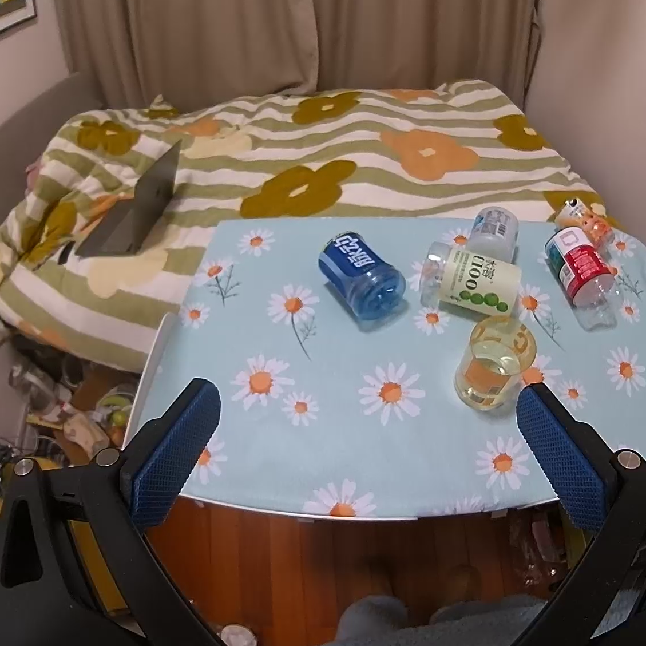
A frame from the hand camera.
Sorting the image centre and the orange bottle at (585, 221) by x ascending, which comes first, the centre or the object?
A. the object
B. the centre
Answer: B
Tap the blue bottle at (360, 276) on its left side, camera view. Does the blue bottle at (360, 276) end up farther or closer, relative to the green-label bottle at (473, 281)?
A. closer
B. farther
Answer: A
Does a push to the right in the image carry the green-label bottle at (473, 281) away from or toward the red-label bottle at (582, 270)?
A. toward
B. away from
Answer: A
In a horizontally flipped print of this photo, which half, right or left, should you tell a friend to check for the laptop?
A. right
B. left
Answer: A
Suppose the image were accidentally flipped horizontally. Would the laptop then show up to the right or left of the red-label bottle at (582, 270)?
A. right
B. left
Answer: A
